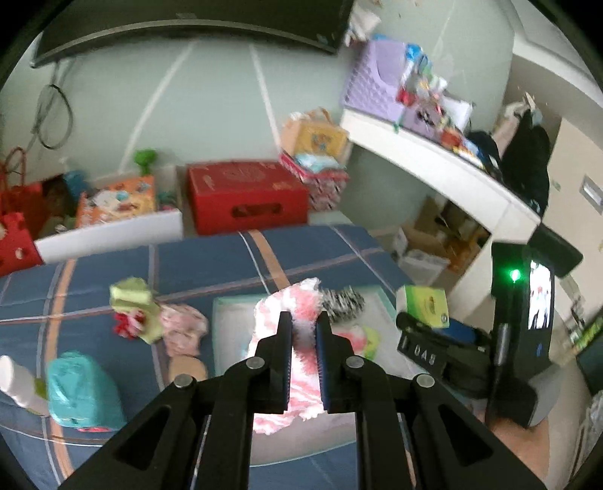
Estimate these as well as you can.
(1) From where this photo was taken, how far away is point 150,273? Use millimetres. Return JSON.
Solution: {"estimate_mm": 353}
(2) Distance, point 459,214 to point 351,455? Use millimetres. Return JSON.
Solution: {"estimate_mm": 1955}
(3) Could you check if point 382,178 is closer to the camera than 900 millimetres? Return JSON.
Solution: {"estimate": false}
